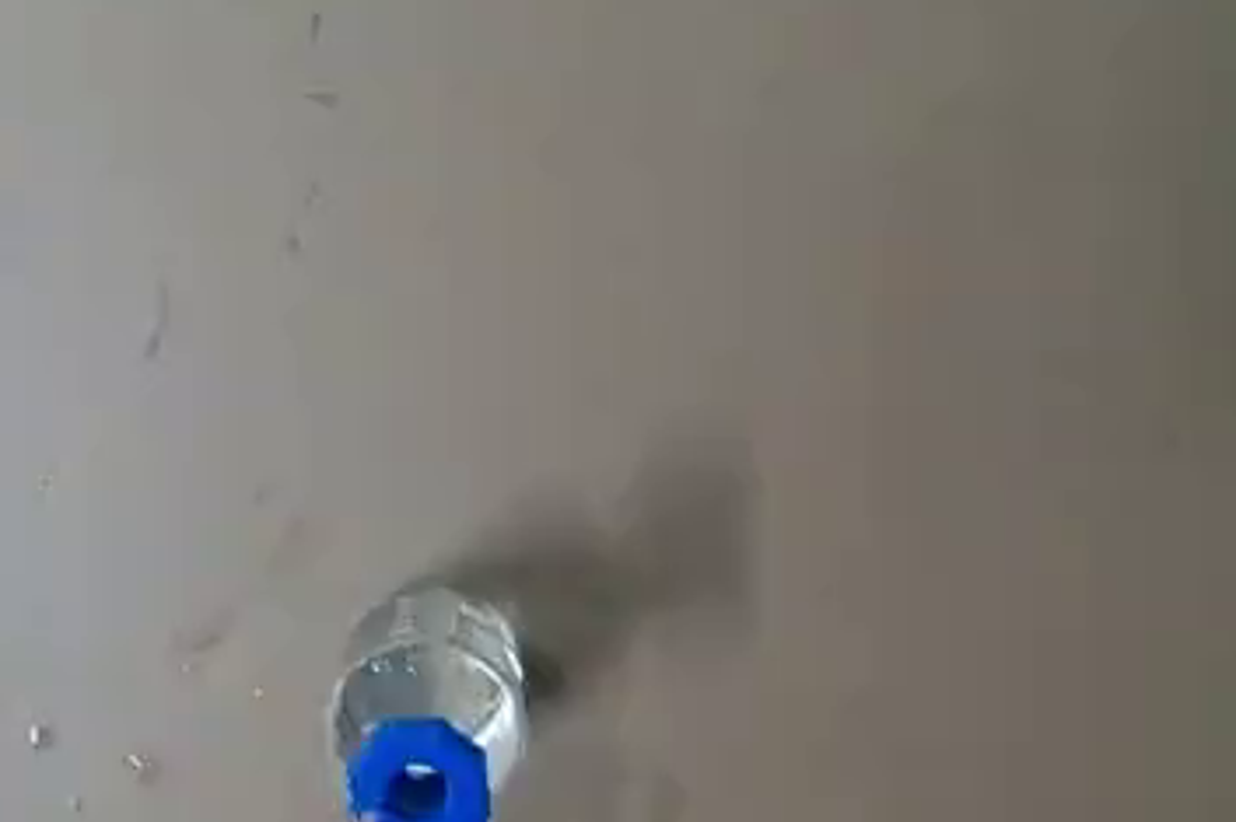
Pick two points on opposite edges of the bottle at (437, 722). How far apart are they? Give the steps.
Physical span ≈ 5.5 cm
Endpoints: (330, 722), (526, 722)
Apparent span = 526 − 330 = 196 px
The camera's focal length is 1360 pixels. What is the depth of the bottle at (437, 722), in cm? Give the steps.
Depth = focal length × physical span / apparent span = 1360 × 5.5 / 196 = 38.2 cm
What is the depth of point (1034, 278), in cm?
39.5
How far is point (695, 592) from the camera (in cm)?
42.2
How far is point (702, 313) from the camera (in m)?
0.400
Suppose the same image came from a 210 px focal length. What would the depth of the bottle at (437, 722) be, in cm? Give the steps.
Depth = focal length × physical span / apparent span = 210 × 5.5 / 196 = 5.9 cm
